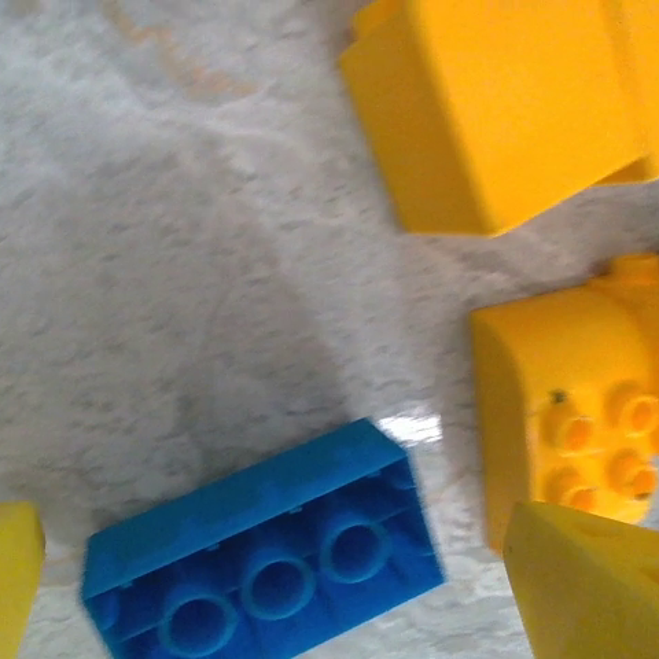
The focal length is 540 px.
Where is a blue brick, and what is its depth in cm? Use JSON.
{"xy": [260, 563], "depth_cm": 9.8}
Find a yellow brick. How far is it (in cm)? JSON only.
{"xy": [569, 411], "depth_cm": 11.0}
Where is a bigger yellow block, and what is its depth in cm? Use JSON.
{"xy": [494, 110], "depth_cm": 8.2}
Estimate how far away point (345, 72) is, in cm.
10.4
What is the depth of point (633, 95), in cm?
8.7
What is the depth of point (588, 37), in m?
0.083
